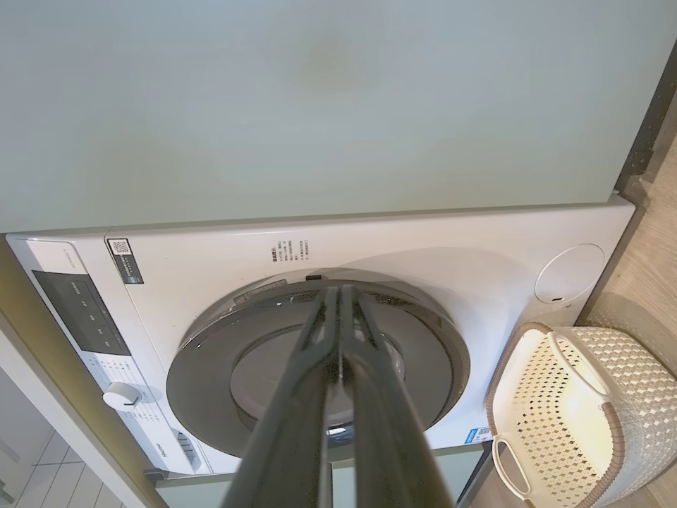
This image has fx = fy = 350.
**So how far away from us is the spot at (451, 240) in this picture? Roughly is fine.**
About 44 cm

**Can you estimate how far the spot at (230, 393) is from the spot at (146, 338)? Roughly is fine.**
About 16 cm

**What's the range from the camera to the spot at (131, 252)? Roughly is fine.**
About 40 cm

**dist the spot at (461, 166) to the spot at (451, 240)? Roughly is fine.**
About 10 cm

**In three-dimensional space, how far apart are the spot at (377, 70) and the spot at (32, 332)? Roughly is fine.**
About 55 cm

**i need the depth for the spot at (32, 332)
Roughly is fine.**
About 45 cm

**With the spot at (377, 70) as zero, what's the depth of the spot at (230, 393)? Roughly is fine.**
About 22 cm

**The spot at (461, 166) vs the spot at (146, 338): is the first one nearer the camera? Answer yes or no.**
Yes

